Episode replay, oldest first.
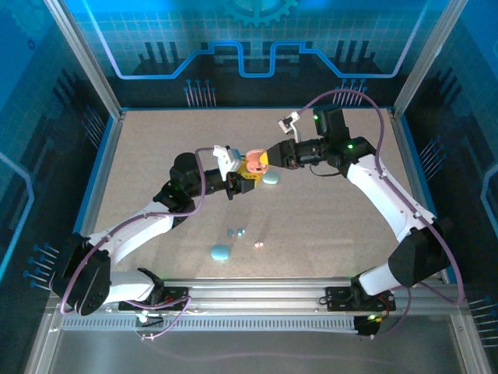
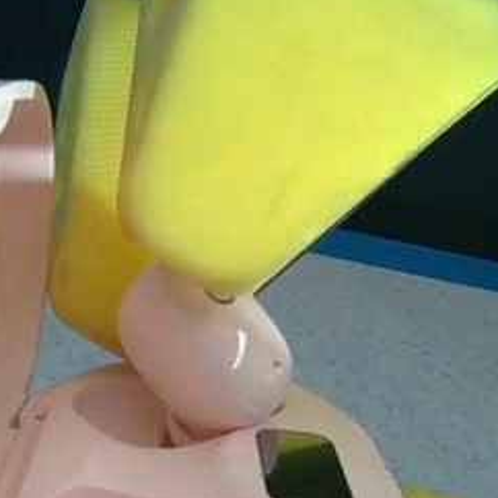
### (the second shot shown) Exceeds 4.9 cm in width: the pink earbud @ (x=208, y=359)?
No

